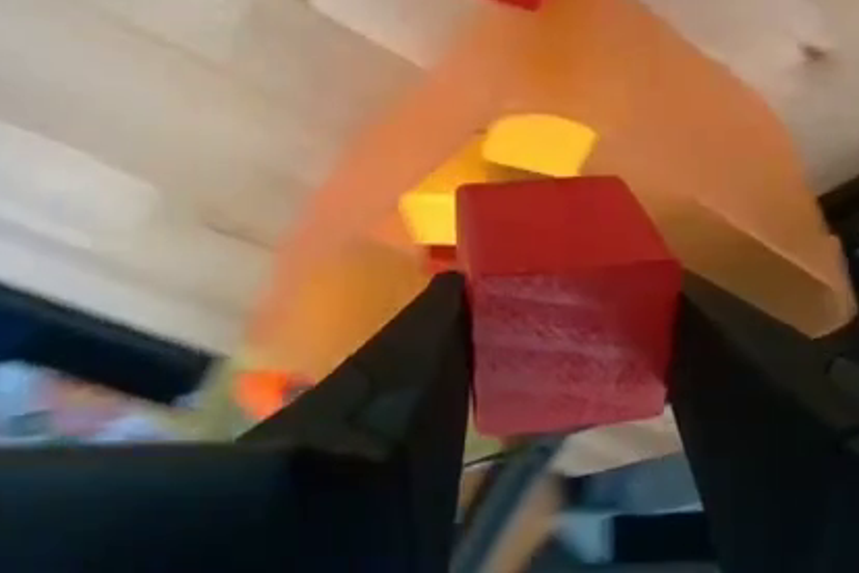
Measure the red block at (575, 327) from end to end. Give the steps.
Physical span ≈ 4.0 cm
Opposite edges: (563, 179), (584, 425)
Span in pixels = √((584 - 563)² + (425 - 179)²) = 247 px
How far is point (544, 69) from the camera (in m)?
0.164
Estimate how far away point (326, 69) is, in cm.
23.3
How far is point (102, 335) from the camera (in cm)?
44.9
